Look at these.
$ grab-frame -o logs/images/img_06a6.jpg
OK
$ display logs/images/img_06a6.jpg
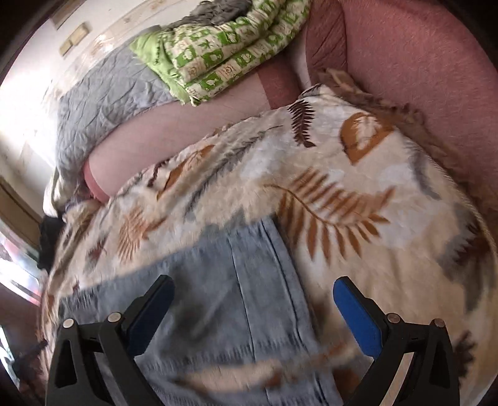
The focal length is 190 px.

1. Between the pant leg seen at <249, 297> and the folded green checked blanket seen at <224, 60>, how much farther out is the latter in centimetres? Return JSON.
{"estimate_cm": 10}
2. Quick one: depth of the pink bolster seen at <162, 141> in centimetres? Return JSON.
{"estimate_cm": 47}
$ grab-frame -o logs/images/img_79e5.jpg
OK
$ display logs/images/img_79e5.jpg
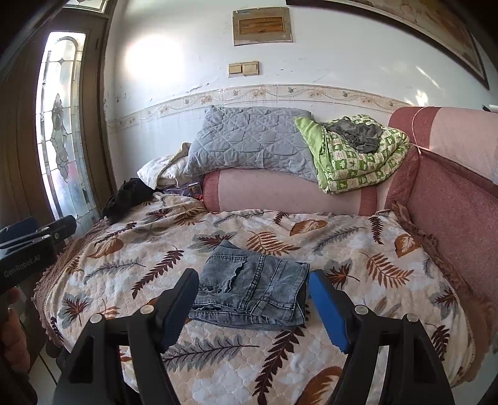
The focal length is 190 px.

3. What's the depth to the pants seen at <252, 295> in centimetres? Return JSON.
{"estimate_cm": 36}
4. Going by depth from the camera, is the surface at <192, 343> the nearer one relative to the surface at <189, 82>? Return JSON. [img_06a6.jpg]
{"estimate": true}
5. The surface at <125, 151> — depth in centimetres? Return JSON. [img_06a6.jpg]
{"estimate_cm": 47}
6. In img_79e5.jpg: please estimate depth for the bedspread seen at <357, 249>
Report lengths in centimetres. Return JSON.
{"estimate_cm": 52}
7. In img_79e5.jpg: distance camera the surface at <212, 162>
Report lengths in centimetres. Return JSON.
{"estimate_cm": 80}
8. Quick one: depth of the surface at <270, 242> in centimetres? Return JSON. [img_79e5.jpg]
{"estimate_cm": 60}
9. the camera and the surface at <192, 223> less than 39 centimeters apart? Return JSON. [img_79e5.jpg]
{"estimate": false}
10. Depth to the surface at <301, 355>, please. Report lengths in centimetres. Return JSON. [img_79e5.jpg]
{"estimate_cm": 27}
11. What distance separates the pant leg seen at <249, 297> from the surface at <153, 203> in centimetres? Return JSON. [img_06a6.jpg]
{"estimate_cm": 30}
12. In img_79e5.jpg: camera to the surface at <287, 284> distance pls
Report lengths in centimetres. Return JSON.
{"estimate_cm": 38}
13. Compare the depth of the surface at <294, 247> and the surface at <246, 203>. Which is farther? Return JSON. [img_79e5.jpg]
{"estimate": "surface at <246, 203>"}
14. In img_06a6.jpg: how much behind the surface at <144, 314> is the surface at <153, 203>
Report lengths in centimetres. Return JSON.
{"estimate_cm": 30}
